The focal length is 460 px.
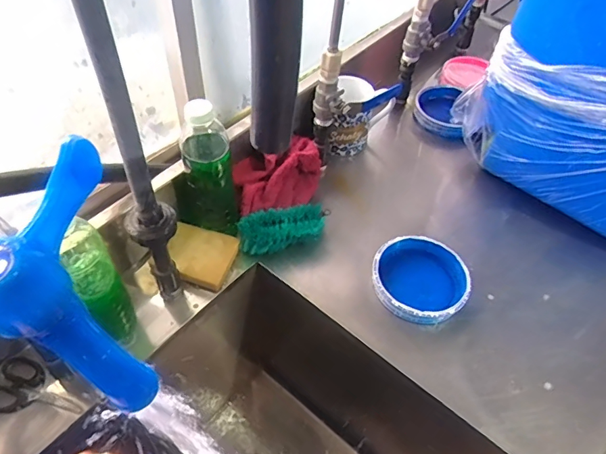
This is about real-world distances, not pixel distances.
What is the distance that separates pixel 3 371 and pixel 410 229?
1.814 feet

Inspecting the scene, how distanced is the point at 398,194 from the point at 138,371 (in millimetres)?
668

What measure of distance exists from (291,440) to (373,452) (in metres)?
0.145

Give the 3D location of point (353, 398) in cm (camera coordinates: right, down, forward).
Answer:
(9.0, 31.1, 83.0)

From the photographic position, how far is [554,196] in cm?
68.3

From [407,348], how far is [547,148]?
1.115 feet

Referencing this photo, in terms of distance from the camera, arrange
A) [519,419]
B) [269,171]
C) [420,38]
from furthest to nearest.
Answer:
[420,38], [269,171], [519,419]

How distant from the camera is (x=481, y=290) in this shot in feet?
2.051

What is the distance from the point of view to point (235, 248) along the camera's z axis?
2.035 ft

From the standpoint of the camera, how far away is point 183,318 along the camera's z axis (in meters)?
0.634

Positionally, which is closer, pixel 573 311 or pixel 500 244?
pixel 573 311

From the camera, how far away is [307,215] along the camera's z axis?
2.102 feet

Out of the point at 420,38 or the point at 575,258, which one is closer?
the point at 575,258

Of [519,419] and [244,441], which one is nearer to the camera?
[519,419]

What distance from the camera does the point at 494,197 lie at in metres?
0.734

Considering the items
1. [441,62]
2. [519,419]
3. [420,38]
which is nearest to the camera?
[519,419]

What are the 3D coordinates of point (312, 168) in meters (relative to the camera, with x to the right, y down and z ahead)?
(0.014, -0.089, 0.693)

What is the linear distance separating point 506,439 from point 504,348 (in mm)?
113

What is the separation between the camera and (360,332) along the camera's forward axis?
0.567 m

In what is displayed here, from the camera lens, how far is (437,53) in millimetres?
1023

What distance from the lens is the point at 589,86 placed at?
1.830 ft

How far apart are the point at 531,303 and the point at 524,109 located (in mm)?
261

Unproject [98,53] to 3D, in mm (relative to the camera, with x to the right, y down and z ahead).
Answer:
(-148, -126, 323)
